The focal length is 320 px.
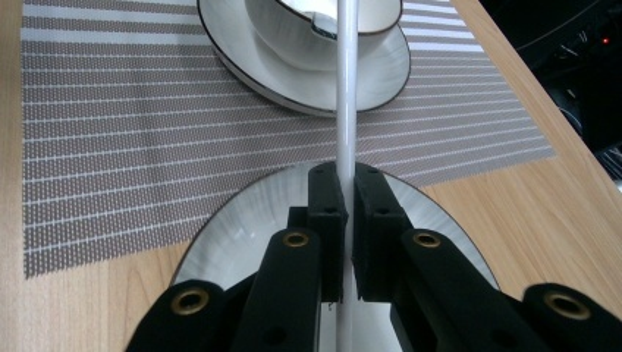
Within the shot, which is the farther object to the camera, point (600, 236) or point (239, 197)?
point (600, 236)

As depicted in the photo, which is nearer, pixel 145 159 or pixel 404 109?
pixel 145 159

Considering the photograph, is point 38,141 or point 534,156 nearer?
point 38,141

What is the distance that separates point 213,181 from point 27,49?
0.473ft

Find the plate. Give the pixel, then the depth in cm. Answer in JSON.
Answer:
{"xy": [242, 226], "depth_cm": 16.3}

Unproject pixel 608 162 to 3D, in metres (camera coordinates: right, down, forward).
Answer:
(1.393, -0.066, 1.477)

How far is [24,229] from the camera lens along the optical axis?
0.16m

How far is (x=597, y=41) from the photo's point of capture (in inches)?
56.18

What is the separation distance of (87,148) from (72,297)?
0.08 metres

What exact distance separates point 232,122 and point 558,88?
6.577ft

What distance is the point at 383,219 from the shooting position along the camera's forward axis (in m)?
0.07

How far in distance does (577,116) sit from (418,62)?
5.745 feet

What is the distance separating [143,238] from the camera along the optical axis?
172 mm

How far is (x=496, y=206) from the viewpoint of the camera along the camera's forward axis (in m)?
0.27

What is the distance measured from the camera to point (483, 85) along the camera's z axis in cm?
35.6

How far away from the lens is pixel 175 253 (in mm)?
174

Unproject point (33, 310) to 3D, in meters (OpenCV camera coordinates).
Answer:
(-0.126, 0.061, 0.144)

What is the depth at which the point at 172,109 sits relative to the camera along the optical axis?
214 millimetres

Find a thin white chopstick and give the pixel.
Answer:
(345, 110)
